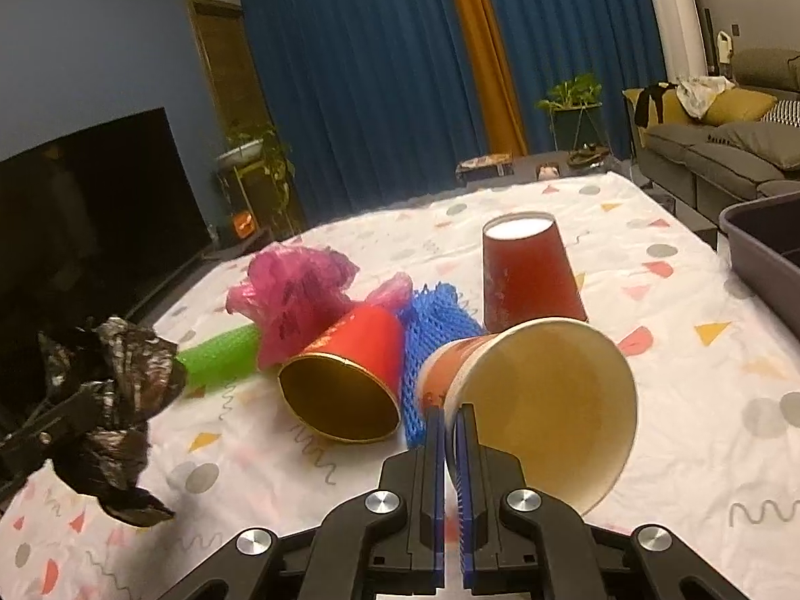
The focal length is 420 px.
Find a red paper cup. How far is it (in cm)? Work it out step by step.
Pixel: (340, 387)
Endpoints: (306, 424), (404, 346)
Size in the image = sqrt((404 - 306)^2 + (424 - 346)^2) = 125 px
Physical size ≈ 8.3 cm
Distance = focal length * physical size / size in the image = 420 * 8.3 / 125 = 27.9 cm
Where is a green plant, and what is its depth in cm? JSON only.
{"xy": [580, 91], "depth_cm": 126.5}
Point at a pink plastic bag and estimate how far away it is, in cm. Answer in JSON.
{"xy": [295, 289], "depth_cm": 25.5}
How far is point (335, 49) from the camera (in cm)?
272.2
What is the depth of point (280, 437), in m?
0.274
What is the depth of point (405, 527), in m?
0.078
